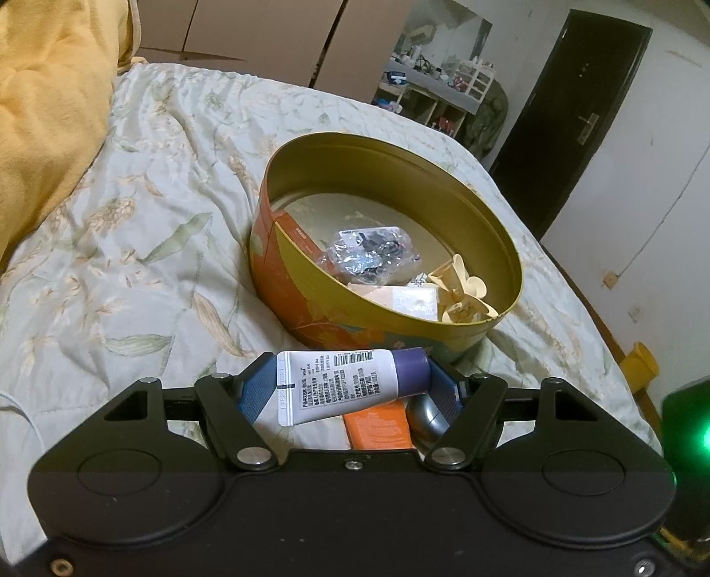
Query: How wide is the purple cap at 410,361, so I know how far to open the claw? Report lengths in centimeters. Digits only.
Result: 1.5
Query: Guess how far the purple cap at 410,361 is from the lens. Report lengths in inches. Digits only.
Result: 5.6
